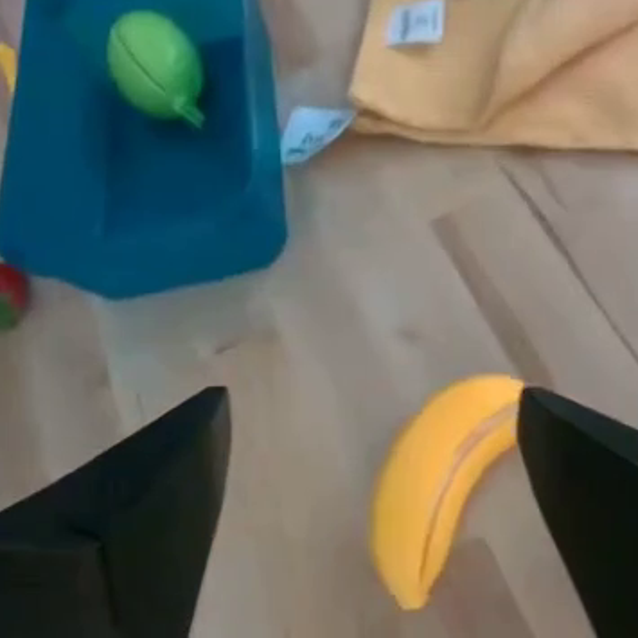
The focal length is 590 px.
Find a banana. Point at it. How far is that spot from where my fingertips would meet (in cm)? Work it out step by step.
Where the fingertips would meet: at (392, 412), depth ≈ 10.9 cm
Banana: at (434, 486), depth ≈ 20.9 cm
Forward = object depth − fingertip depth = 20.9 − 10.9 = 10.0 cm
Right of the fingertips ≈ 2.5 cm
Down from the fingertips ≈ 4.4 cm
Distance = √(forward² + right² + down²) = √(10.0² + 2.5² + 4.4²) = 11.2 cm
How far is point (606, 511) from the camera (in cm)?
8.1
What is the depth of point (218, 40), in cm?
36.3
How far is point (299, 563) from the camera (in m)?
0.241
